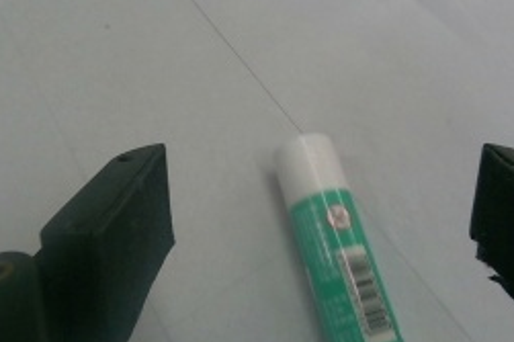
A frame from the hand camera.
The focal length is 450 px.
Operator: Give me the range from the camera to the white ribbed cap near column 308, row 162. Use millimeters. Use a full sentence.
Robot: In camera coordinates, the white ribbed cap near column 308, row 162 has a depth of 171 mm.
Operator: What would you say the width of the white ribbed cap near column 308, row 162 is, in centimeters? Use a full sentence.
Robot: Measured across, the white ribbed cap near column 308, row 162 comes to 2.4 cm.
